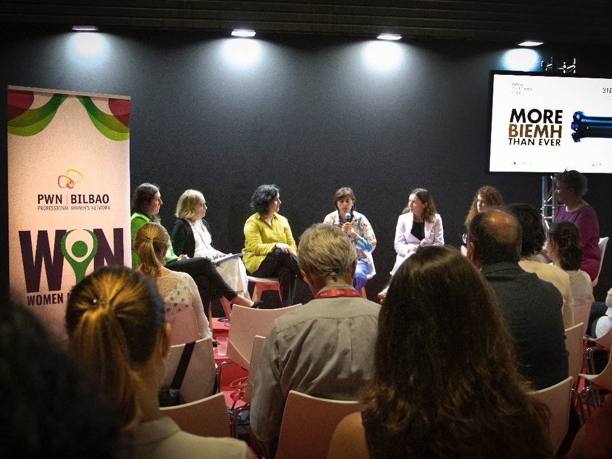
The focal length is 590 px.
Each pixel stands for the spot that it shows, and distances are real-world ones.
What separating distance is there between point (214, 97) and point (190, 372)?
15.3 feet

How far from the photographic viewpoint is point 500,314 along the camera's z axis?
1.30 meters

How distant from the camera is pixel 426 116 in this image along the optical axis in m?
7.10

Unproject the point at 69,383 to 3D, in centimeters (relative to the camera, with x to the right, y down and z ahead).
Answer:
(-18, 12, 45)

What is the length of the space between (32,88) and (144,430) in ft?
11.5

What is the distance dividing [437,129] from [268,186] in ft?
7.58

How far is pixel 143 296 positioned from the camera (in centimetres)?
126

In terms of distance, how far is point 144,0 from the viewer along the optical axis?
6193 mm

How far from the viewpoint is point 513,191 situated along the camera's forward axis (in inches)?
288

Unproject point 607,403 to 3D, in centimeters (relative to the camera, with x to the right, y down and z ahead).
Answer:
(58, 33, 110)

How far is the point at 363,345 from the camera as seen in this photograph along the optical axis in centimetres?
206

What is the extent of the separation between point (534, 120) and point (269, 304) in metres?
3.66

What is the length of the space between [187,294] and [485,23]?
507cm

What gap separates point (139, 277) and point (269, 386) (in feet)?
2.96

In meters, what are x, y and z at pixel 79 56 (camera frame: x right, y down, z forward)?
(-2.41, -1.85, 6.36)

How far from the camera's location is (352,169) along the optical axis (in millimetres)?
7022

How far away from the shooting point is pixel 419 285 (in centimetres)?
125

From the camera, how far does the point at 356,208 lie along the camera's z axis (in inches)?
279
